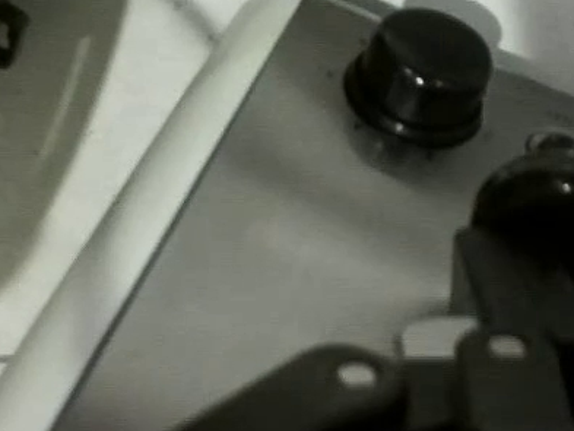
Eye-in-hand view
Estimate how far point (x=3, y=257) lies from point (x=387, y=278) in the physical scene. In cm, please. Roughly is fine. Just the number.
23
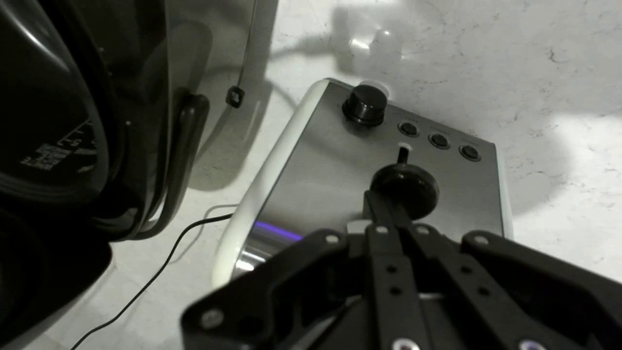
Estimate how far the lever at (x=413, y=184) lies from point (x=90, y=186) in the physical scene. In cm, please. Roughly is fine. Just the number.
17
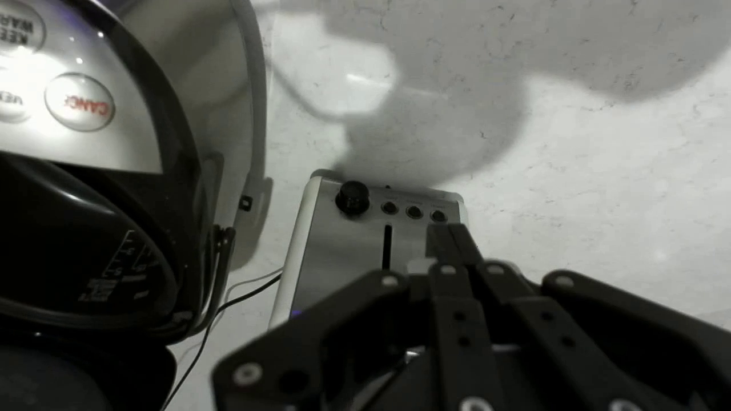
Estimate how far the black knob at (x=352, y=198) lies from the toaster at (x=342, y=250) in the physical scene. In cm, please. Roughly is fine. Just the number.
5
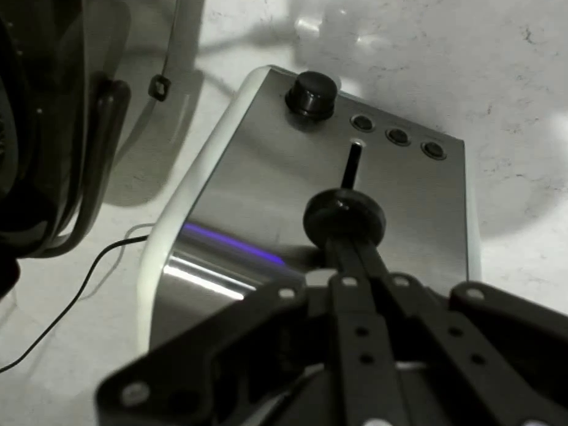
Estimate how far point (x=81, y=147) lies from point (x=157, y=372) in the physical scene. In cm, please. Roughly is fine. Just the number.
16
